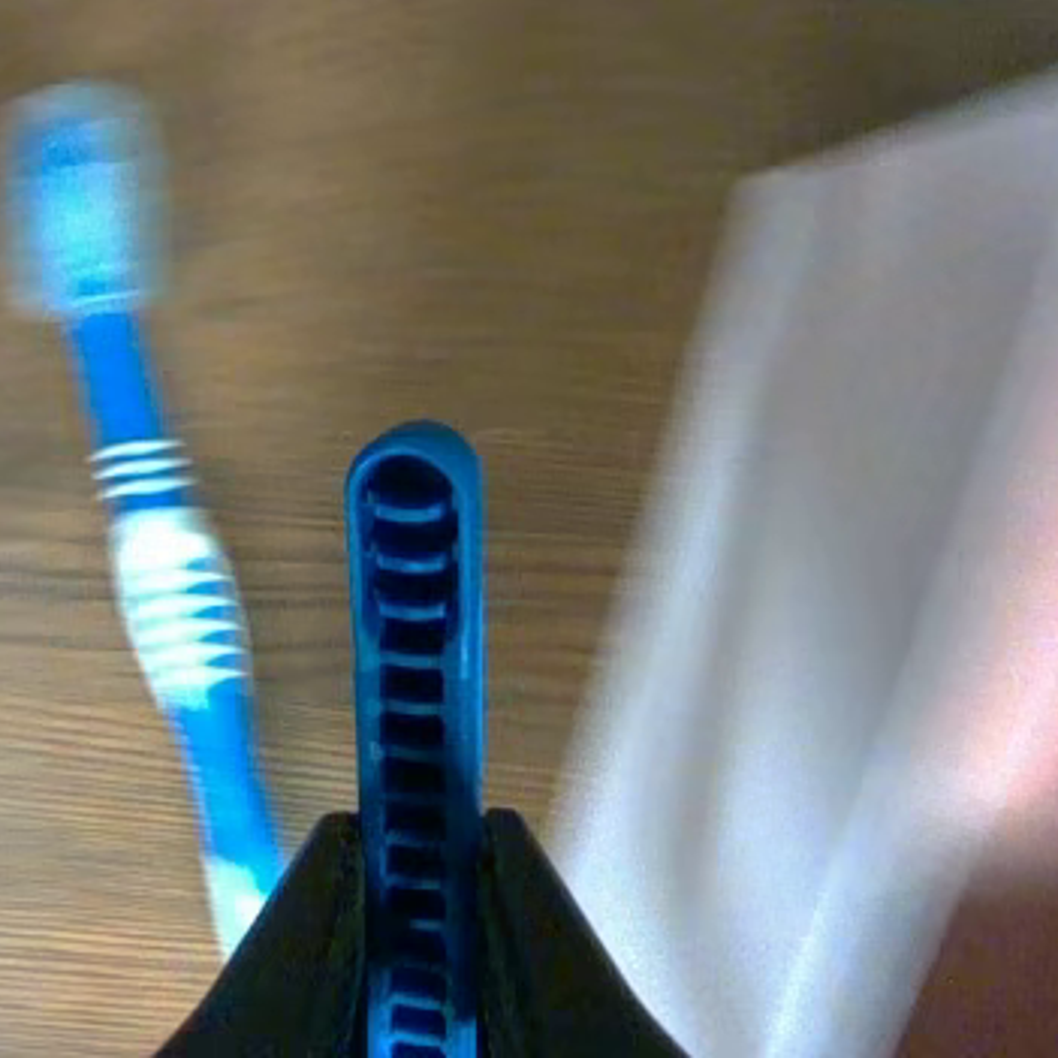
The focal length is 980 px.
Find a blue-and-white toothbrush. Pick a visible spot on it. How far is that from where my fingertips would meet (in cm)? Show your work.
Where the fingertips would meet: at (421, 864), depth: about 9.5 cm
Blue-and-white toothbrush: at (82, 155), depth: about 17.2 cm
Forward = object depth - fingertip depth = 17.2 - 9.5 = 7.7 cm
Right of the fingertips: about -6.1 cm
Down from the fingertips: about -9.8 cm
Straight-line distance = sqrt(forward^2 + right^2 + down^2) = sqrt(7.7^2 + (-6.1)^2 + (-9.8)^2) = 13.9 cm
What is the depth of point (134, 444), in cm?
18.2
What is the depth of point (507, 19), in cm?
18.1
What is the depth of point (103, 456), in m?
0.182
